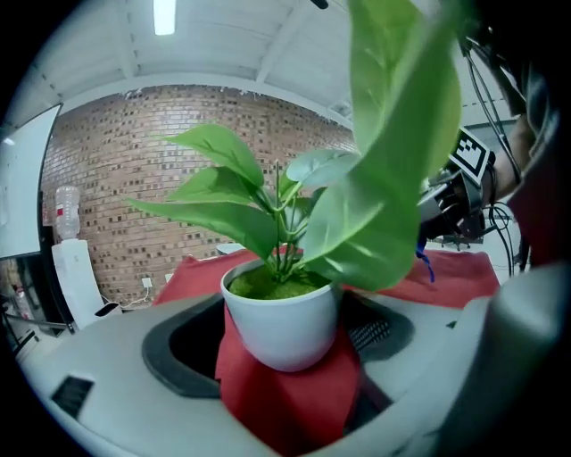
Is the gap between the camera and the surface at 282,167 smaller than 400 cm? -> Yes
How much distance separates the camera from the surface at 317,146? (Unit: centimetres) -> 204.6 cm
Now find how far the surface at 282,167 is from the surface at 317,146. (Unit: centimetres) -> 84.5 cm
